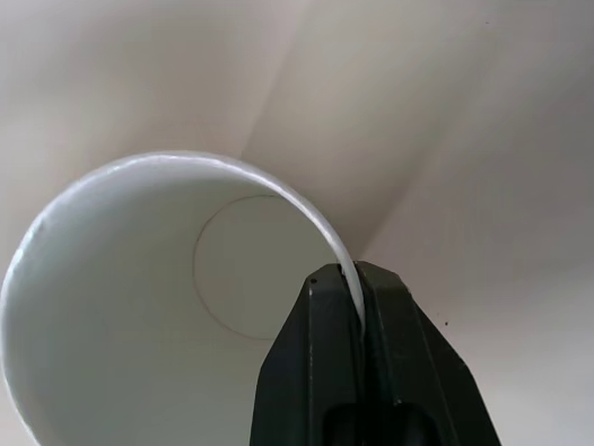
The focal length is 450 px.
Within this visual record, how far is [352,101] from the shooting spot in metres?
0.15

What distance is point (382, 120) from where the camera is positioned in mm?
150

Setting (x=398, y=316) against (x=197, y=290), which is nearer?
(x=398, y=316)

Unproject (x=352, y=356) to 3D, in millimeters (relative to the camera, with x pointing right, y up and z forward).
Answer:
(8, -20, 65)

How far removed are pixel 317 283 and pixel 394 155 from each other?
0.08 m

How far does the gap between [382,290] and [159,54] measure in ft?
0.42

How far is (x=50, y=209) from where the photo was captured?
0.08 meters

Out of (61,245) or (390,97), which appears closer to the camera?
(61,245)

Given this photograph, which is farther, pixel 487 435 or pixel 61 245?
pixel 61 245

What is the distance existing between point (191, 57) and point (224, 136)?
0.100 ft

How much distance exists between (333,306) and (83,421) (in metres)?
0.06

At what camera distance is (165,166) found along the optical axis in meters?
0.08

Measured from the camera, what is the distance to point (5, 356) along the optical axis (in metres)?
0.08

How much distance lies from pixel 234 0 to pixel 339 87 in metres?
0.05

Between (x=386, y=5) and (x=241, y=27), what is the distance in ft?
0.16

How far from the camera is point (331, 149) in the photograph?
0.504 feet

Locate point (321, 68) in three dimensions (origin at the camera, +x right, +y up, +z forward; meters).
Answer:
(0.008, 0.052, 0.153)

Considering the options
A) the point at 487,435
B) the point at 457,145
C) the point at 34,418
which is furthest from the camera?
the point at 457,145

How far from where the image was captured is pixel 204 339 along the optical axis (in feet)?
0.45

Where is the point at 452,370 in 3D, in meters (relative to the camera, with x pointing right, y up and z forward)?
(0.022, -0.021, 0.063)

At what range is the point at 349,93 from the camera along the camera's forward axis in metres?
0.15

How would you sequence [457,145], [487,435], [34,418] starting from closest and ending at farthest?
1. [487,435]
2. [34,418]
3. [457,145]

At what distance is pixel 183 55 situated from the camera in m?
0.16
